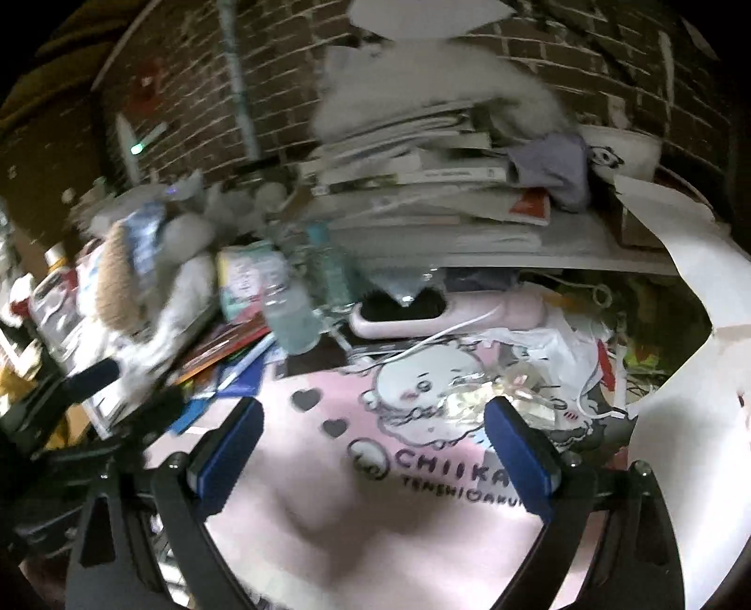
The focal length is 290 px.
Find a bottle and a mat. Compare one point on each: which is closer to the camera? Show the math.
Bottle: at (291, 319), depth ≈ 26.3 cm
Mat: at (376, 540), depth ≈ 14.9 cm
Compare the depths: 14.9 < 26.3
Closer: mat
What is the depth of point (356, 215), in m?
0.30
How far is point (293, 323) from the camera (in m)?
0.27
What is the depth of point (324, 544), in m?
0.15
